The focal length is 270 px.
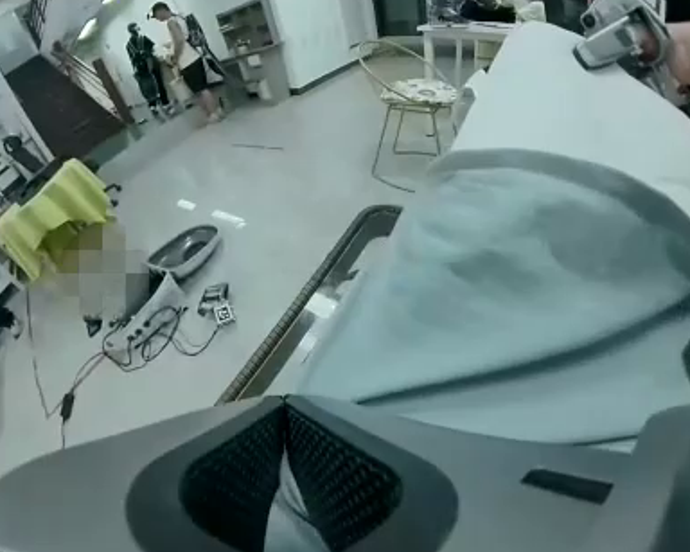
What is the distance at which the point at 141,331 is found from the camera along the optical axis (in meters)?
0.974

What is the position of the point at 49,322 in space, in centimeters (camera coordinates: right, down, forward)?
(-193.3, 35.3, 113.9)

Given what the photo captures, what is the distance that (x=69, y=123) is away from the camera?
2.891 m

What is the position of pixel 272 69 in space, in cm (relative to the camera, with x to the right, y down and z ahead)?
(-79.9, -258.7, 276.3)

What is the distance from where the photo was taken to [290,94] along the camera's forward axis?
3137 millimetres

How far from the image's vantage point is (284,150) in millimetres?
2079

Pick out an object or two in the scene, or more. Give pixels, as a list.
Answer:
- blue fabric [545,286]

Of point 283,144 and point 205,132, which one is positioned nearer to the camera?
point 283,144

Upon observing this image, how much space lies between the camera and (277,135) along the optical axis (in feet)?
7.543

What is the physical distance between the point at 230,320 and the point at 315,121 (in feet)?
7.197

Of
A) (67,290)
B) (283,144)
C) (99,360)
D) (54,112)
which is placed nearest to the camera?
(99,360)

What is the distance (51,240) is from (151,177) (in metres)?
1.498

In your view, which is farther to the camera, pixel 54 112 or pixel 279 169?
pixel 54 112

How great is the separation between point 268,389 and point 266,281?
98.2 centimetres

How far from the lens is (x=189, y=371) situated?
3.102 feet

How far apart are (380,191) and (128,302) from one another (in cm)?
150.8

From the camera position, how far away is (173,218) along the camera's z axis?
5.447 feet

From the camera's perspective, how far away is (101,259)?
58.06 inches
